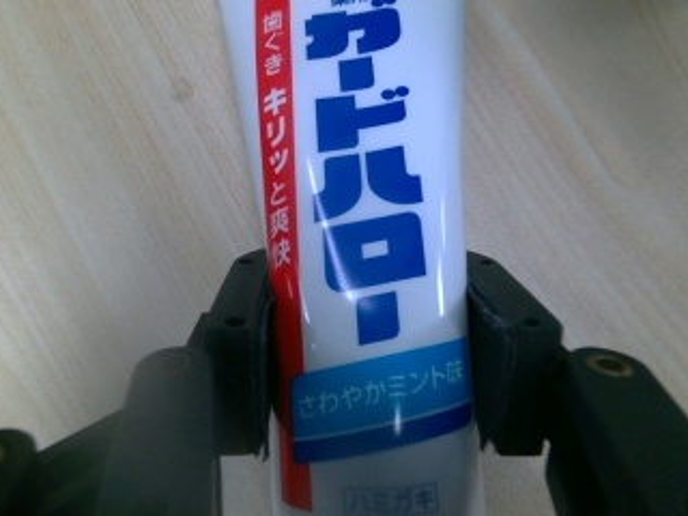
i need the depth for pixel 396,377 Roughly 8 centimetres from the viewpoint.
What's the range from the camera to pixel 259,164? It's roughly 9 centimetres from the lens.
i need the depth for pixel 280,246 The camera is 8 centimetres from pixel 280,246.
